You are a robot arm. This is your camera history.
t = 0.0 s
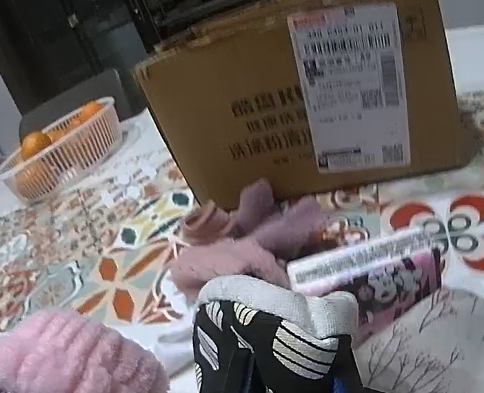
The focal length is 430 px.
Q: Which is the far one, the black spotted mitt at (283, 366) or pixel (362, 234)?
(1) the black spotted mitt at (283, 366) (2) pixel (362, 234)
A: 2
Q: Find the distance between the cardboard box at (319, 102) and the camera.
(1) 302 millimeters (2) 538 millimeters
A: 1
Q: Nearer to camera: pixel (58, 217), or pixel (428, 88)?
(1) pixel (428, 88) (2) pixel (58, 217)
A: 1
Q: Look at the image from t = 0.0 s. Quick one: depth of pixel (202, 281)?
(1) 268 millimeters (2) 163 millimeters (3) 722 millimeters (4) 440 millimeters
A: 1
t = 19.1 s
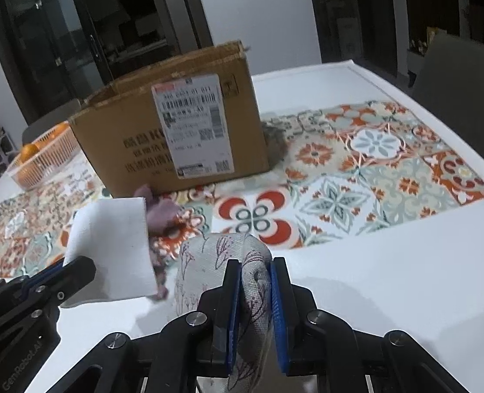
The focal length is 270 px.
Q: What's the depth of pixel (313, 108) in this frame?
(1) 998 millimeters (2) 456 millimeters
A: 2
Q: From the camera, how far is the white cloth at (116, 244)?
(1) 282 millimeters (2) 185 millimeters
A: 2
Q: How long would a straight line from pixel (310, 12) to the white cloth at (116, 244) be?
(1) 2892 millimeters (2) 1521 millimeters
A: 2
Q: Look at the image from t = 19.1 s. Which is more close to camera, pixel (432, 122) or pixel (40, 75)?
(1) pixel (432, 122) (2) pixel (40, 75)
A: 1
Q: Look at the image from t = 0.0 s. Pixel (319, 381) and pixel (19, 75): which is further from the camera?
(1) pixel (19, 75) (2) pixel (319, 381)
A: 1
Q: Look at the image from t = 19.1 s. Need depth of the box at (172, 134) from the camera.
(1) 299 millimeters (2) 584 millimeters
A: 1
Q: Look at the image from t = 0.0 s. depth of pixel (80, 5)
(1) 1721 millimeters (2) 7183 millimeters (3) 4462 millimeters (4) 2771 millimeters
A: 1
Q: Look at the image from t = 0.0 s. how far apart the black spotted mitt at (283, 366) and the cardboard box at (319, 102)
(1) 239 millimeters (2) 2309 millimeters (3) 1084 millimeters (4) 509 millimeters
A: 1
